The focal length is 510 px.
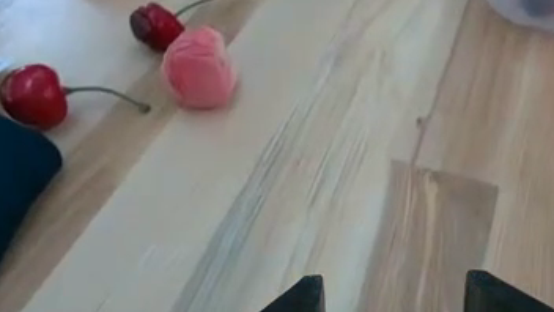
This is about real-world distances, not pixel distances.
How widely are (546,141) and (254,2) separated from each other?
0.158 meters

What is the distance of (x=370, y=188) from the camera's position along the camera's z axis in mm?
179

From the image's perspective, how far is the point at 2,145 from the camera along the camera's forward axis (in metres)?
0.188

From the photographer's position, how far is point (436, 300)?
146 millimetres

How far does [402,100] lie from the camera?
208 millimetres

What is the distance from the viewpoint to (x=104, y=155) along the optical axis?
0.668ft

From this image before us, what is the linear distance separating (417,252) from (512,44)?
12.3cm

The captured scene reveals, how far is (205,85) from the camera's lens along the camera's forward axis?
0.677ft

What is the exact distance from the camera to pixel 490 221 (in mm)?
163

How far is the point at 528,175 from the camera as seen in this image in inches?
6.88

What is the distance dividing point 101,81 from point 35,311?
0.109 meters

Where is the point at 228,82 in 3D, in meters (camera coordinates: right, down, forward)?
(-0.018, -0.028, 0.210)

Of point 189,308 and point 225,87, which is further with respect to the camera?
point 225,87

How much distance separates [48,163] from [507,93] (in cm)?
18.0

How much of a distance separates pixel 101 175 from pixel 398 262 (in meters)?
0.113

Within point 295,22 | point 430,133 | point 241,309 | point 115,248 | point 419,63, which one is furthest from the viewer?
point 295,22

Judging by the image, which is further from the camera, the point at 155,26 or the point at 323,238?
the point at 155,26

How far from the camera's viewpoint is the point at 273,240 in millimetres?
168

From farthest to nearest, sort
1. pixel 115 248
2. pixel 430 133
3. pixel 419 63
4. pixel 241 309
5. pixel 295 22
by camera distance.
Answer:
pixel 295 22 → pixel 419 63 → pixel 430 133 → pixel 115 248 → pixel 241 309

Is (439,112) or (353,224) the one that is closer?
(353,224)

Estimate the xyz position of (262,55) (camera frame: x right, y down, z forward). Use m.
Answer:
(-0.006, -0.044, 0.237)

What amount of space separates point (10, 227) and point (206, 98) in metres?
0.082

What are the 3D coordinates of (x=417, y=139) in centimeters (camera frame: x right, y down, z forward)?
(5.4, -0.6, 19.2)
